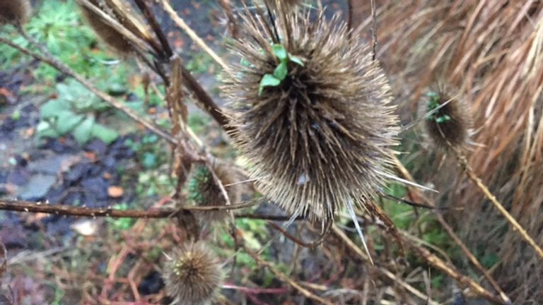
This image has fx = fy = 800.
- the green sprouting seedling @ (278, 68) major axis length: 0.019 metres
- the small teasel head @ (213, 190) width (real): 0.035 metres
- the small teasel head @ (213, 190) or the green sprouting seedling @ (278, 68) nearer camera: The green sprouting seedling
